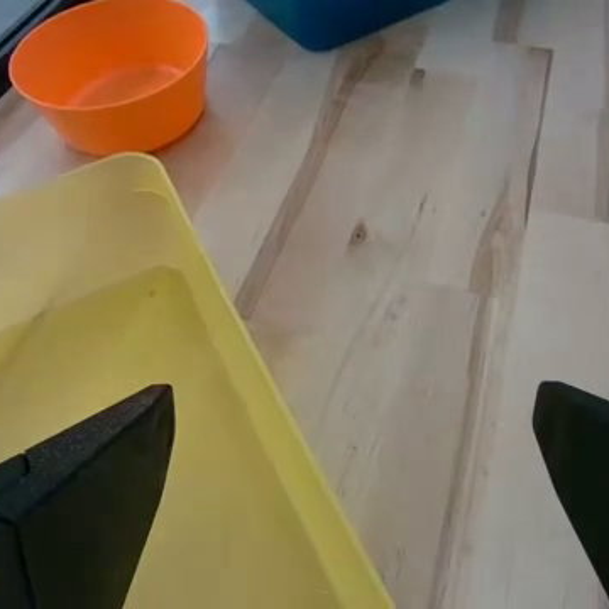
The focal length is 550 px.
Input: How far is the yellow container at (14, 339) from where the fingertips are, in inches? Round it.
Output: 9
